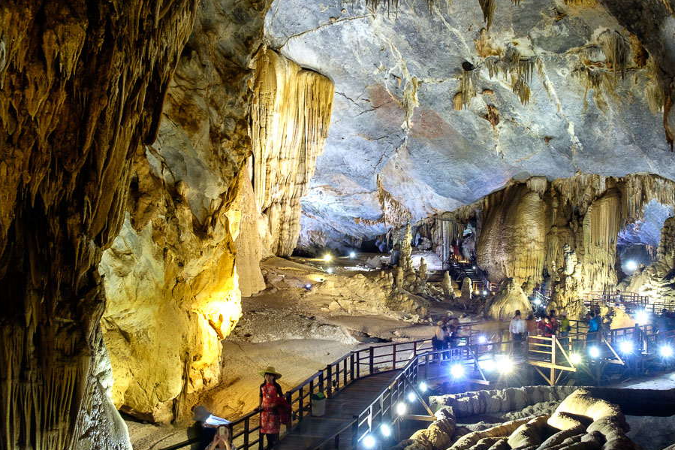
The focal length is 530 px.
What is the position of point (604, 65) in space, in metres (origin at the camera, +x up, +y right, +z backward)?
(4.20, 7.06, -13.41)

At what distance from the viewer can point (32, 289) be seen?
582 cm

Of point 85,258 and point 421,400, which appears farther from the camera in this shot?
point 421,400

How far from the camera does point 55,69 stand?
16.5 feet

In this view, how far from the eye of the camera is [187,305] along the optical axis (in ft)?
38.0

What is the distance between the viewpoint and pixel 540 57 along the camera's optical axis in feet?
45.8

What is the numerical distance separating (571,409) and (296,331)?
9.20m

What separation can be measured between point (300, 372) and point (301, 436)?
5.17 meters

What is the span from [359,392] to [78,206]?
6.76 m

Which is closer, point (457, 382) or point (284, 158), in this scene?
point (457, 382)

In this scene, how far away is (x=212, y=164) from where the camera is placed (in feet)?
34.4

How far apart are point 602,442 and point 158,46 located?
7.48 metres

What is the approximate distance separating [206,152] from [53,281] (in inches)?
191

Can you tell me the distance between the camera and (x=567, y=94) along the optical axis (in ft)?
50.1

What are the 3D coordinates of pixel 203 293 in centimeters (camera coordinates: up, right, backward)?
(-150, -293, -1209)

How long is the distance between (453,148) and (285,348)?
9.84 meters

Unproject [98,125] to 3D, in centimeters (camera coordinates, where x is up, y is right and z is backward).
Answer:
(102, -242, -566)

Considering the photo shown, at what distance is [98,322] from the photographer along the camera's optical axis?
6699mm

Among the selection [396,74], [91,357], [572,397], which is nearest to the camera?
[91,357]

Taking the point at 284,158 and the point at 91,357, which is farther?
the point at 284,158

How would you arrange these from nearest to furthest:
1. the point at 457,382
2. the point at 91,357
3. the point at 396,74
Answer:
the point at 91,357 < the point at 457,382 < the point at 396,74

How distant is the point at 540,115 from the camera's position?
54.9ft

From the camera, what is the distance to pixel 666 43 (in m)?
10.2
